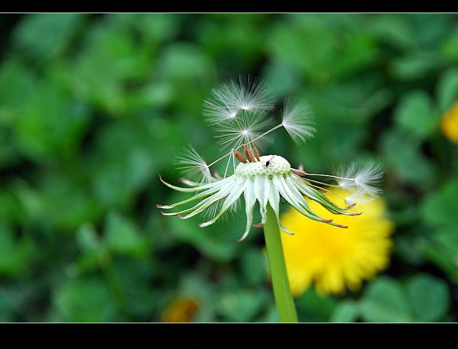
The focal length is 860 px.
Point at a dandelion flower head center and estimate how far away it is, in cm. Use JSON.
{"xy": [264, 167], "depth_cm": 13.6}
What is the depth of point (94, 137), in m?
0.366
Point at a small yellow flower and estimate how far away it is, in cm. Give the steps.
Position in the image: (335, 248)
Opposite edges: (286, 262), (391, 230)
Size in the image = √((391 − 286)² + (262 − 230)²) = 110 px
True size ≈ 3.5 cm
Depth = focal length × true size / size in the image = 860 × 3.5 / 110 = 27.4 cm
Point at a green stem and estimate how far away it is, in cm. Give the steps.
Position in the image: (279, 270)
Opposite edges: (267, 206), (288, 321)
Size in the image = √((288 − 267)² + (321 − 206)²) = 117 px
True size ≈ 2.0 cm
Depth = focal length × true size / size in the image = 860 × 2.0 / 117 = 14.7 cm
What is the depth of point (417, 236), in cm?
28.3
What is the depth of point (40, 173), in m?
0.360
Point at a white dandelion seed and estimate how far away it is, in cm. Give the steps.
Position in the image: (237, 99)
Opposite edges: (204, 109), (267, 91)
Size in the image = √((267 − 204)² + (109 − 91)²) = 66 px
True size ≈ 1.2 cm
Depth = focal length × true size / size in the image = 860 × 1.2 / 66 = 15.6 cm
